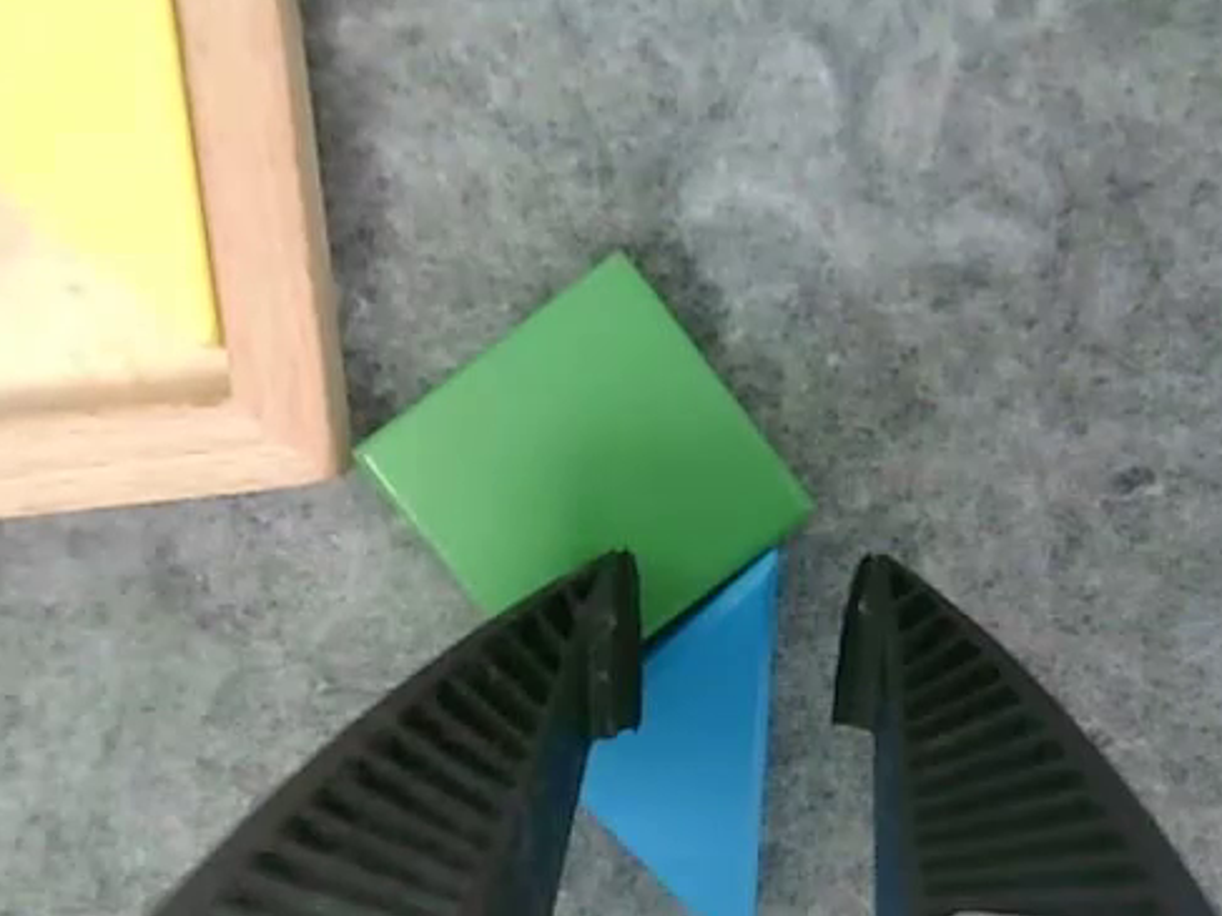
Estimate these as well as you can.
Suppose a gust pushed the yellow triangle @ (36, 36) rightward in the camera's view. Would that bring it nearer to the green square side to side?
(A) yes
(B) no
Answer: A
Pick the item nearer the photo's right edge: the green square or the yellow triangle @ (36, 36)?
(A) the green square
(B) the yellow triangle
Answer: A
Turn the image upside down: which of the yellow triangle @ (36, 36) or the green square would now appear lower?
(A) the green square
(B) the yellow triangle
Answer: B
